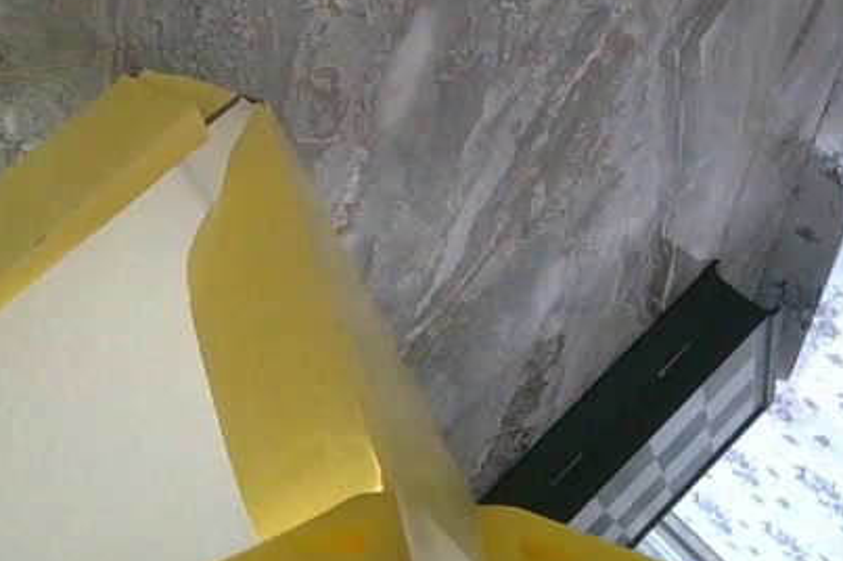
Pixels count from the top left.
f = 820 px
Operator: Relative to the gripper, how far over to the left or right is the chequered board at (697, 432)?
Robot: right: 16.5 cm
Operator: How much farther forward along the approach axis is the chequered board at (697, 432) than the fingertips?
Robot: 30.8 cm
